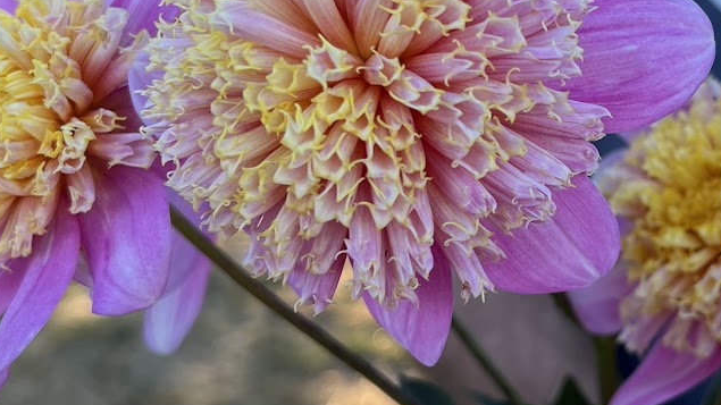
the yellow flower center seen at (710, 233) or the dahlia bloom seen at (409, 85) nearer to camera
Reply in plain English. Pretty sure it's the dahlia bloom.
